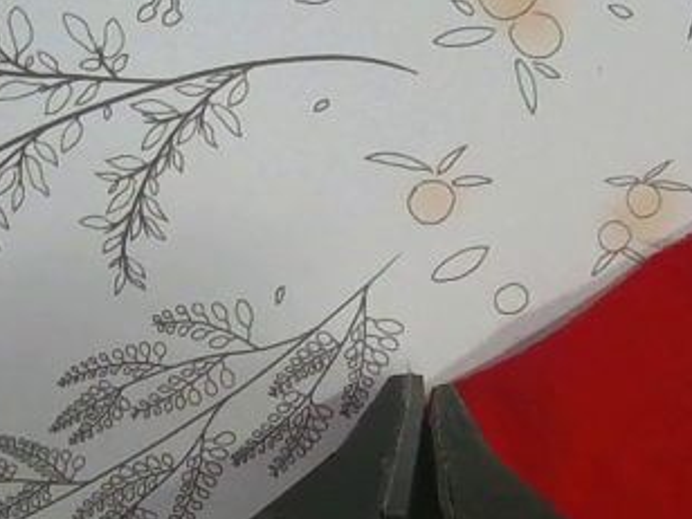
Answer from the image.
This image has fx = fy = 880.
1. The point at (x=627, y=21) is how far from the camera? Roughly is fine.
The depth is 16 centimetres.
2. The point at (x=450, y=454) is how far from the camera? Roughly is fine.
The depth is 11 centimetres.
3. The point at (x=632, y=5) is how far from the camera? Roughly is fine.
The depth is 16 centimetres.
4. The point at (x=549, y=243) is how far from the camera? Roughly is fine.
The depth is 16 centimetres.
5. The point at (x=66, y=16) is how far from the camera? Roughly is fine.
The depth is 16 centimetres.
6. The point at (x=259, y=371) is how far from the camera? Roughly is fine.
The depth is 15 centimetres.
